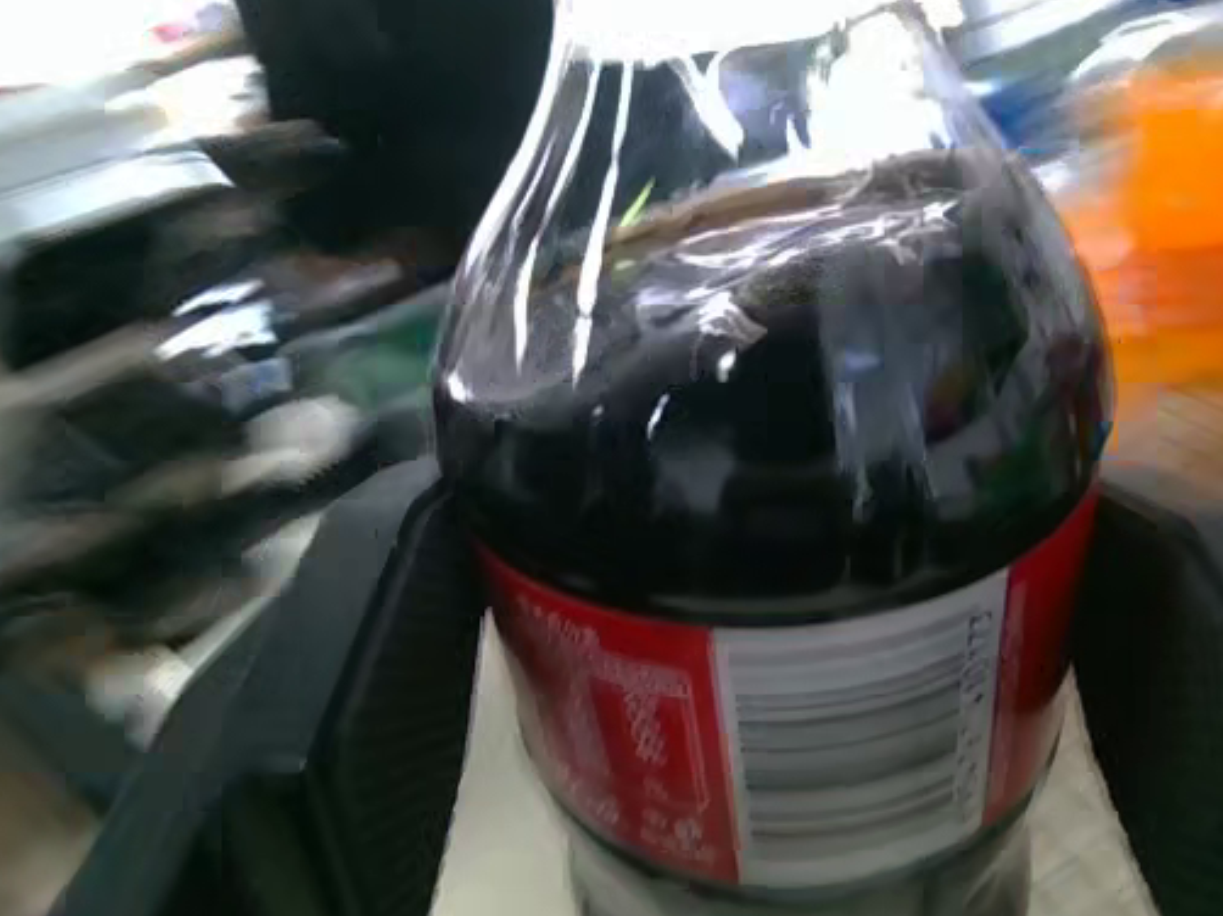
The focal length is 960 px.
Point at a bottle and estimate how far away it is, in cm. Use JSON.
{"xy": [831, 702], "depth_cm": 6.8}
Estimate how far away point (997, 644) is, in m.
0.070
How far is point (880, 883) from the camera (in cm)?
7.6
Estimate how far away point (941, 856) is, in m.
0.077
